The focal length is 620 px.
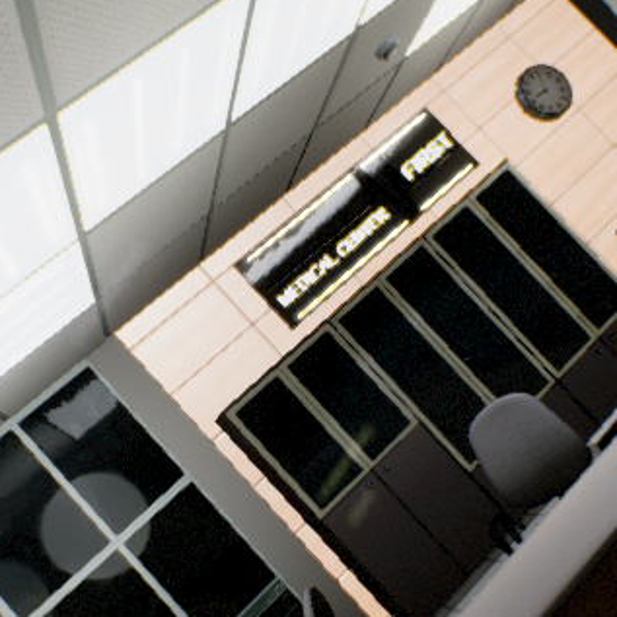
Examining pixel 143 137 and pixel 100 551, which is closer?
pixel 143 137

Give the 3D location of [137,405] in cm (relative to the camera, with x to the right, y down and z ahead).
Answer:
(-138, 79, 482)

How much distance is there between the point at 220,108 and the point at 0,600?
3735 millimetres

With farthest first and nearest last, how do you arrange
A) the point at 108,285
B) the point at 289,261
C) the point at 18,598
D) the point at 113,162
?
the point at 289,261 → the point at 18,598 → the point at 108,285 → the point at 113,162

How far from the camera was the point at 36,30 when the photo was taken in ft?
6.11

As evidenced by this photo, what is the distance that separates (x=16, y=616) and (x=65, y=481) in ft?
3.39

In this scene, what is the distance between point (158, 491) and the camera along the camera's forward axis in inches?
185

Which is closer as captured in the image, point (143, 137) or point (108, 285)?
point (143, 137)

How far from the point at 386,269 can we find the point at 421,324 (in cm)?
52

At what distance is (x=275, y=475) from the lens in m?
4.55

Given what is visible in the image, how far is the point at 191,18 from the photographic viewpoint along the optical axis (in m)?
2.47

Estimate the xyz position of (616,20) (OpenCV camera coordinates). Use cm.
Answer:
(311, -289, 725)

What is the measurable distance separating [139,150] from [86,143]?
1.37 feet

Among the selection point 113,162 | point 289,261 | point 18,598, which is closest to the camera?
point 113,162

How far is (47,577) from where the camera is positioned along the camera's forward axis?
4303 mm

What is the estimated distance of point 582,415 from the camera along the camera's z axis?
5166 millimetres

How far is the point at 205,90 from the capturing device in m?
2.96

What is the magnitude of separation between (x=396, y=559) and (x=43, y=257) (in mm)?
3196

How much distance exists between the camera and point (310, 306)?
5400 mm

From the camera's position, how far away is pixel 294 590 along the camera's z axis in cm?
470

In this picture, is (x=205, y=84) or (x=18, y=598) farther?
(x=18, y=598)

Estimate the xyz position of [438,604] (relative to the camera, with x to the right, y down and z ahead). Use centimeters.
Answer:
(94, 216, 441)

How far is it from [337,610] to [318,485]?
3.69 feet
